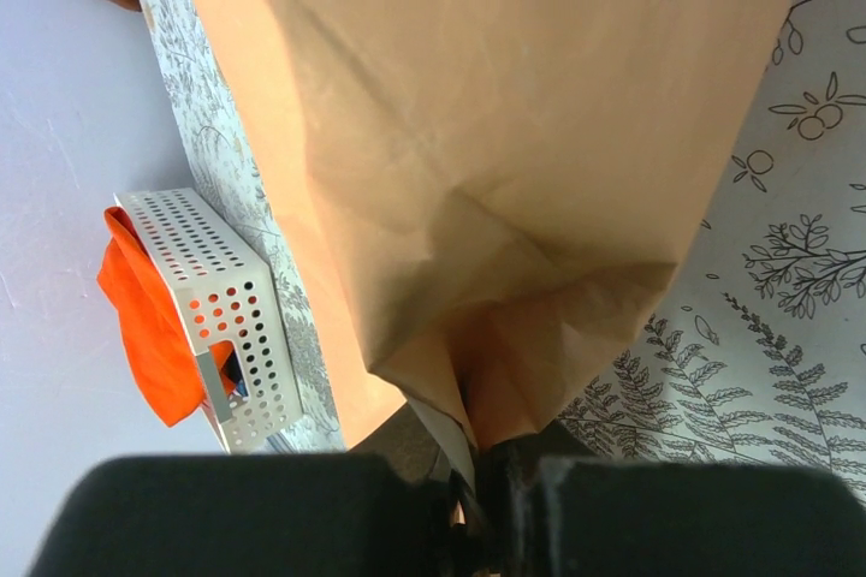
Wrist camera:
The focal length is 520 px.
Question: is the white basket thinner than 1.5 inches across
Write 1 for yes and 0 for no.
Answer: 0

